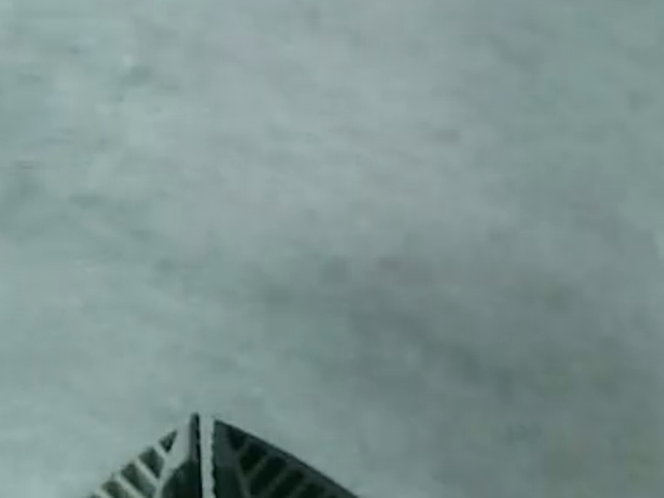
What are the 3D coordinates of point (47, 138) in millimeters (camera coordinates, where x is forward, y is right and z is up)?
(204, -74, 29)

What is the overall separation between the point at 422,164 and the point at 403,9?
0.043 meters

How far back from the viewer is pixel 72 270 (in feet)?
0.655

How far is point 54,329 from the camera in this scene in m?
0.197

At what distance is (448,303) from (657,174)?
0.067 meters

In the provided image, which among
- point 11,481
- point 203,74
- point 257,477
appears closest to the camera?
point 257,477

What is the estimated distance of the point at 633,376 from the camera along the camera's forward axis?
215 mm

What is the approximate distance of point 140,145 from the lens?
0.679ft

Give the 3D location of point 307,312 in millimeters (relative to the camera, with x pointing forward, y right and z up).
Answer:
(206, -6, -17)

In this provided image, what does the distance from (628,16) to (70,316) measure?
171 mm

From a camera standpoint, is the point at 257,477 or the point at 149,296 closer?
the point at 257,477

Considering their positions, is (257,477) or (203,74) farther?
(203,74)

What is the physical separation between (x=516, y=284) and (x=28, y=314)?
0.421 feet

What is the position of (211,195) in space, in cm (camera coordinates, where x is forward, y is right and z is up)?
(20.7, -3.2, 1.4)

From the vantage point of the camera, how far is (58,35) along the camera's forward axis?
0.684ft

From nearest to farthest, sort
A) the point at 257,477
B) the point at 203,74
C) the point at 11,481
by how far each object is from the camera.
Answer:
1. the point at 257,477
2. the point at 11,481
3. the point at 203,74

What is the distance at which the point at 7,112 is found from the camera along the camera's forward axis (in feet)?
0.668

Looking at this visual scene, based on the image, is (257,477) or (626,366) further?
(626,366)

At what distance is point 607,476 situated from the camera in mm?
210

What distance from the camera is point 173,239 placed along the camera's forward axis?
0.204 metres

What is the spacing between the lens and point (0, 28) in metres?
0.207

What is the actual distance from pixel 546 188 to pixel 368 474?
0.090 metres

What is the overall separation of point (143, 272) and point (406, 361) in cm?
7.3
